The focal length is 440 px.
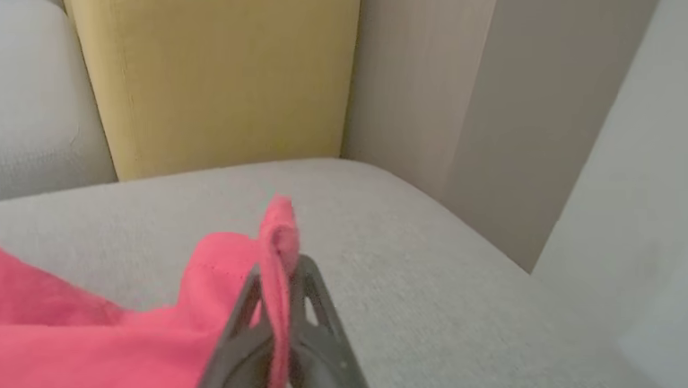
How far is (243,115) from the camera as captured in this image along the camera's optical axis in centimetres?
53.2

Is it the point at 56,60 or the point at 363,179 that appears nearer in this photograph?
the point at 363,179

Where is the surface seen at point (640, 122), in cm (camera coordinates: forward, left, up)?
(58.8, -35.2, 8.3)

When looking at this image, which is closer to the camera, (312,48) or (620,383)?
(620,383)

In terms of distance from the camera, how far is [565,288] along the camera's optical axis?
2.265 ft

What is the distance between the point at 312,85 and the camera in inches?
22.31

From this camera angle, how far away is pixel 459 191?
1.786ft

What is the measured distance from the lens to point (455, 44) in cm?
48.3

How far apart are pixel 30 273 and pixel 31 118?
1.538 feet

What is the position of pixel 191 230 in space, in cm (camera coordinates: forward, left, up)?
(33.6, 12.0, -2.8)

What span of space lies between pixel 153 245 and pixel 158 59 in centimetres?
23.9

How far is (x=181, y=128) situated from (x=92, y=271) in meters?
0.263

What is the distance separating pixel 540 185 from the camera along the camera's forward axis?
62.6 centimetres

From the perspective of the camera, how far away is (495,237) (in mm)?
634

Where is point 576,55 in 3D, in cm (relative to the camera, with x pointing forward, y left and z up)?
(52.9, -24.7, 14.8)

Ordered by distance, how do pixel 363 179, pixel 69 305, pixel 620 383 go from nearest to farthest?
pixel 69 305
pixel 620 383
pixel 363 179

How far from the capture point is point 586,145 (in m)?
0.631

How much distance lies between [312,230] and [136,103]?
0.894ft

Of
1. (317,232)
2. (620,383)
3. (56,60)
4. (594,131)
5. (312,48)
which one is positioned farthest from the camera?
(56,60)

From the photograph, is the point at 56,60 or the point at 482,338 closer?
the point at 482,338

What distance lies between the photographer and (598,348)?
30.3 cm

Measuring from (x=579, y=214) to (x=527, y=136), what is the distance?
188 mm

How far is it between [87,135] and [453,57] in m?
0.473
